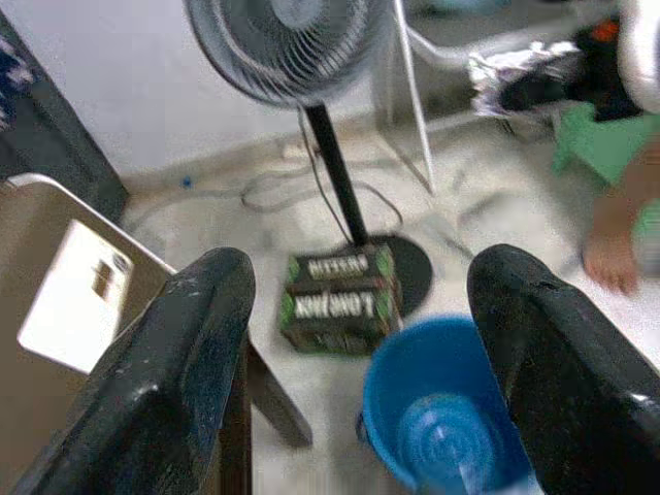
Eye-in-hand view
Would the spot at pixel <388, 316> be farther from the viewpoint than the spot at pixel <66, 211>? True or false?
true
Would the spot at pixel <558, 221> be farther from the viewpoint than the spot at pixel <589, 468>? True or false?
true
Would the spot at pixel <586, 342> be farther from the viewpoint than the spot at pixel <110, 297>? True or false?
false
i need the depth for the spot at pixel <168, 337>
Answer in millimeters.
63
